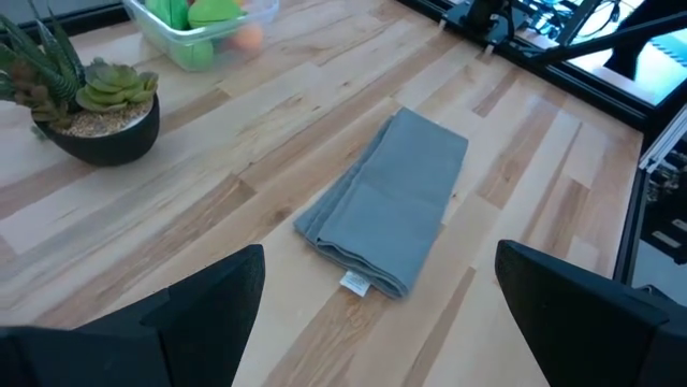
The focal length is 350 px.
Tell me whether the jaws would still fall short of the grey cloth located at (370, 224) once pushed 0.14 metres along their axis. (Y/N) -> Y
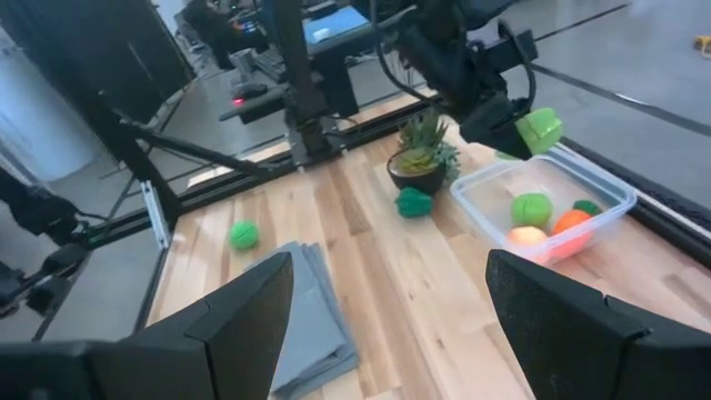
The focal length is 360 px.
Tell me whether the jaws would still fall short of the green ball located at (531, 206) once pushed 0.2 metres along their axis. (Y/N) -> Y
